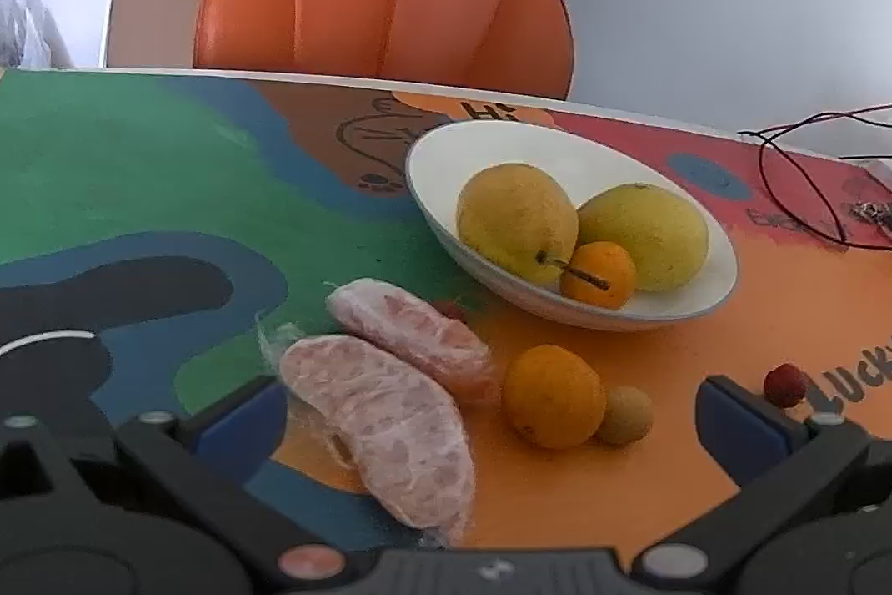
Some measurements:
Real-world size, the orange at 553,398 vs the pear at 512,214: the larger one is the pear.
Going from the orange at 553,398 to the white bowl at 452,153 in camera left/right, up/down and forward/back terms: 0.05 m left, 0.11 m up and 0.15 m forward.
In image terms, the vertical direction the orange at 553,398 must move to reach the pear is up.
